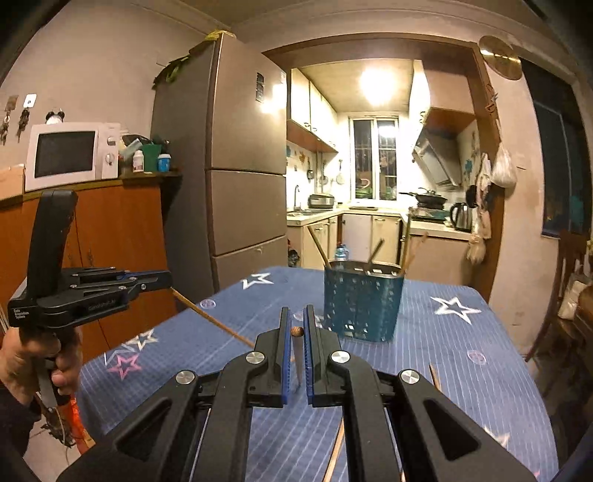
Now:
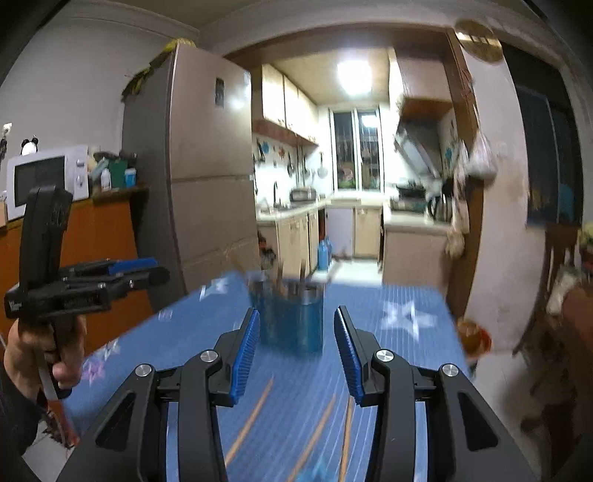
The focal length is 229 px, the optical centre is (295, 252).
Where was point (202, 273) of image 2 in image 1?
[234, 266]
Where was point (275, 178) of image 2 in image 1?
[296, 181]
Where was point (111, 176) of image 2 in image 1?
[144, 159]
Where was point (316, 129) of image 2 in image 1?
[336, 137]
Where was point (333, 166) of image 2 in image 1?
[350, 174]
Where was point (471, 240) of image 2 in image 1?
[492, 247]
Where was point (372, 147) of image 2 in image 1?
[389, 157]
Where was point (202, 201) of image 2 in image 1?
[240, 193]
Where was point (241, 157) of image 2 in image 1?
[277, 154]
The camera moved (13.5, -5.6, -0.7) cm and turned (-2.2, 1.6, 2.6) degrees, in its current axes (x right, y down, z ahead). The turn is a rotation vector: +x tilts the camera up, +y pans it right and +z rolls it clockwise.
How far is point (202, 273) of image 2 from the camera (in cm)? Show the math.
Same point in image 1: (234, 266)
Lens distortion: too large to triangulate
Depth by eye ≈ 98.8 cm
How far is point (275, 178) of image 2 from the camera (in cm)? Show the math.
Same point in image 1: (296, 181)
Lens distortion: small
With the camera's turn undone = (296, 181) rotated by (2.2, -1.6, -2.6) degrees = (286, 171)
Parallax in x = 286 - 275 = 11 px
Pixels from centre = 286 - 295 = -9 px
Depth = (focal length · move right - pixels from centre · move ahead) / parallax = (229 · 13.5 - (-9) · (-0.7)) / 11 = (3091.5 - 6.3) / 11 = 3085.2 / 11 = 280.5 cm
